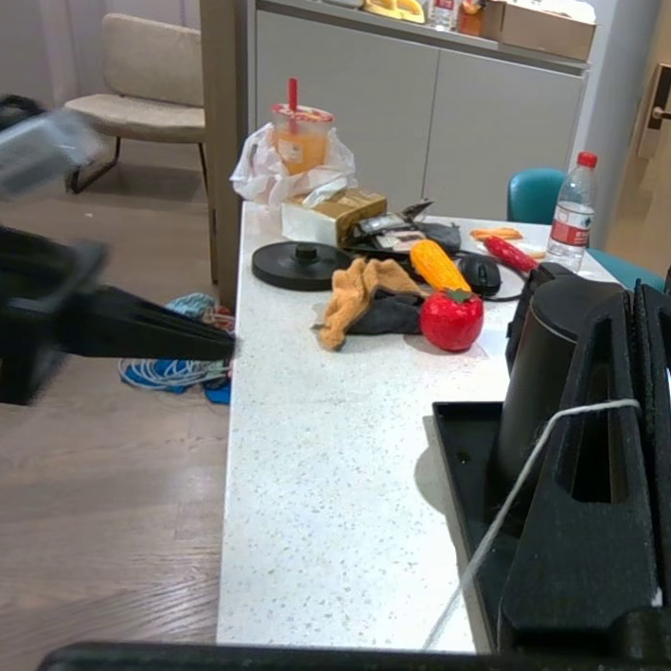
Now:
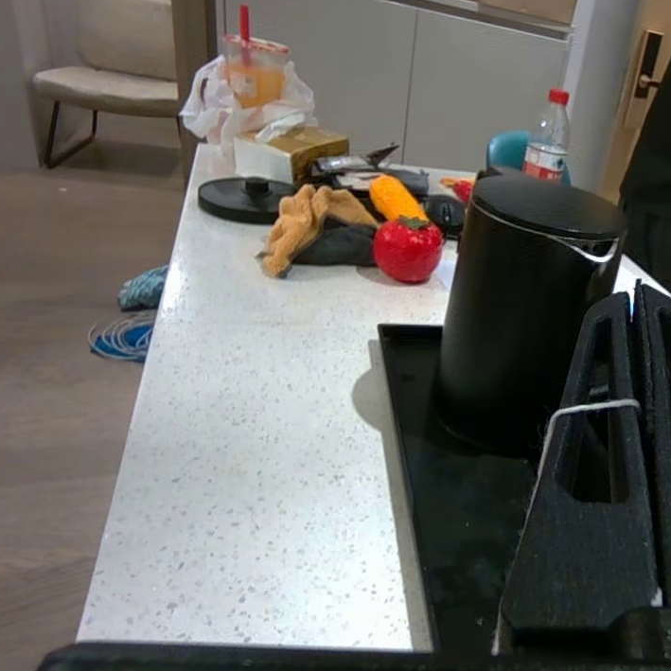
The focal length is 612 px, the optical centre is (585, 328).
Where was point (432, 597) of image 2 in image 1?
out of view
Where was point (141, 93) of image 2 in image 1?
[165, 120]
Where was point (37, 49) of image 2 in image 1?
[65, 78]
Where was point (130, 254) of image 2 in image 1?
[155, 280]
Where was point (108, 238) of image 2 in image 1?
[134, 265]
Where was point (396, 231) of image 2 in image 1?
[442, 305]
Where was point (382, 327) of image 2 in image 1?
[437, 405]
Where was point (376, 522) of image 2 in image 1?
[451, 611]
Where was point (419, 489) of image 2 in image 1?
[487, 576]
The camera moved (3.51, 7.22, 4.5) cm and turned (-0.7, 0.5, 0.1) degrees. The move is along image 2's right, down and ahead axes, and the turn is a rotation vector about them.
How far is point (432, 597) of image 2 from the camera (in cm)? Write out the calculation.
Match in image 1: out of view, so can't triangulate
Depth by eye ~ 33.2 cm
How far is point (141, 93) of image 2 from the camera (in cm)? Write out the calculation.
Match in image 1: (165, 120)
Lens distortion: small
With the camera's turn undone = (165, 120) rotated by (0.7, -0.5, -0.1) degrees = (155, 111)
Disparity in y = 111 - 93 = 18 px
Pixels from centre = 111 - 328 = -217 px
Depth = (focal length * move down - pixels from centre * move ahead) / disparity = (612 * 7.22 - (-217) * 4.5) / 18 = (4418.64 - (-976.5)) / 18 = 5395.14 / 18 = 299.7 cm
